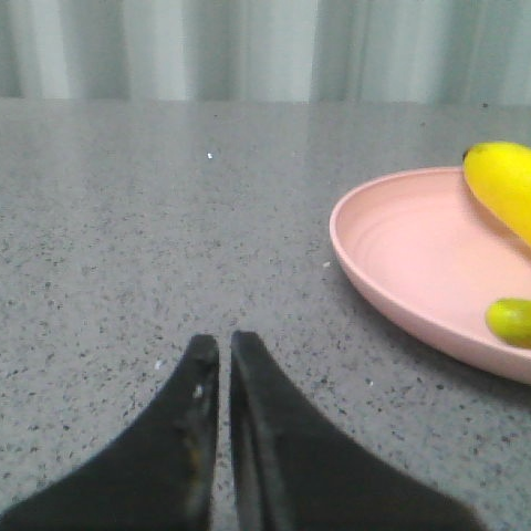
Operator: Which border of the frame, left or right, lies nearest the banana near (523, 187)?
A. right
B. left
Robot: A
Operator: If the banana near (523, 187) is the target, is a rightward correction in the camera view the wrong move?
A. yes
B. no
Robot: B
